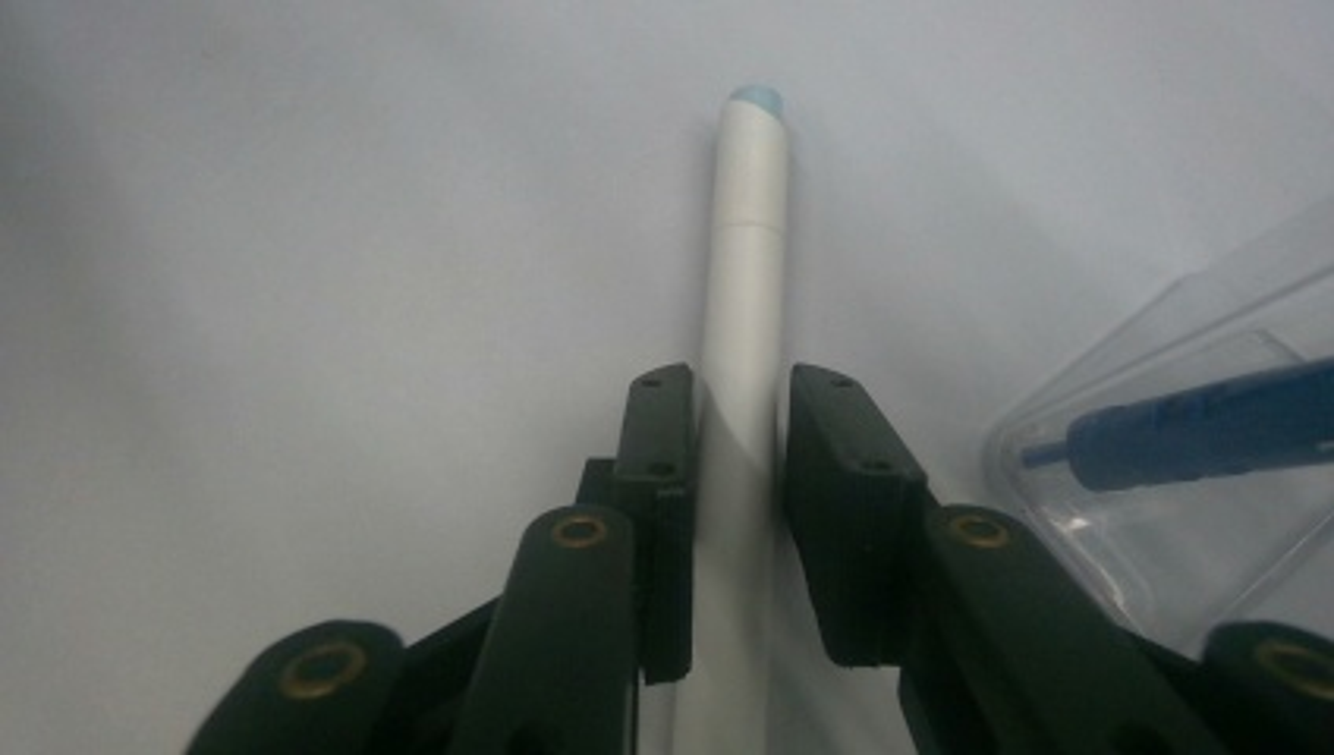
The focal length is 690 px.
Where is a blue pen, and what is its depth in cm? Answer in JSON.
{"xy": [1247, 423], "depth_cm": 8.2}
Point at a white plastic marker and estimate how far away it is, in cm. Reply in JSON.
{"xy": [725, 687], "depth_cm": 8.2}
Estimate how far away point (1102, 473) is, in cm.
9.8
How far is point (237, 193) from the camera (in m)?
0.130
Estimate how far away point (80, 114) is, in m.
0.135
